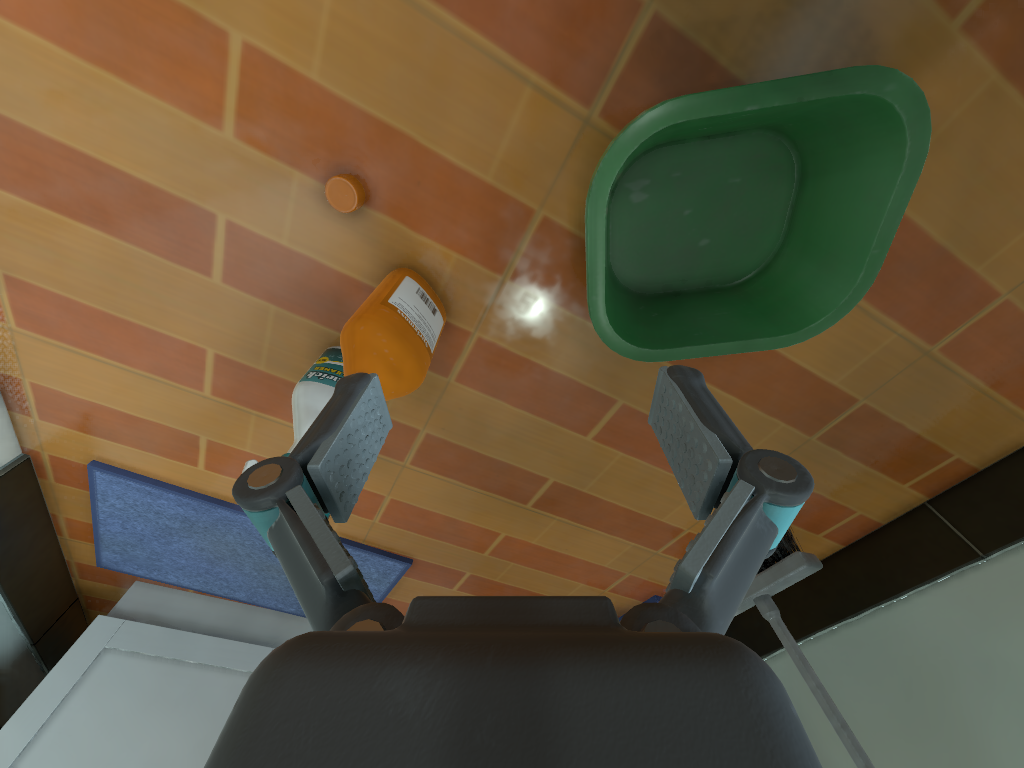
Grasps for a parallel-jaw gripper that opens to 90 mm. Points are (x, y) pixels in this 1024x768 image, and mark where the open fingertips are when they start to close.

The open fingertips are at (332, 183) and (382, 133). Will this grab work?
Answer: No

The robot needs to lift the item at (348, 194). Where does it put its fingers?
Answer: [[334, 165], [361, 218]]

